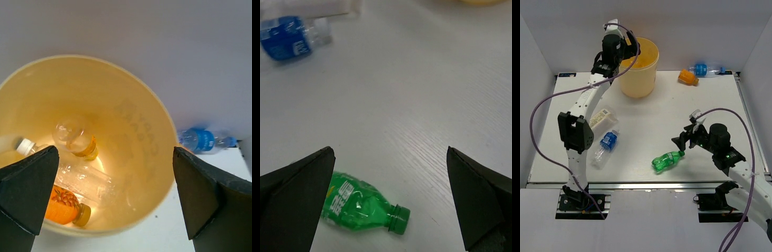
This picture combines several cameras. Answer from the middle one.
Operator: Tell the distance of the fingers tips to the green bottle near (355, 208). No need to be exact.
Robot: roughly 0.12 meters
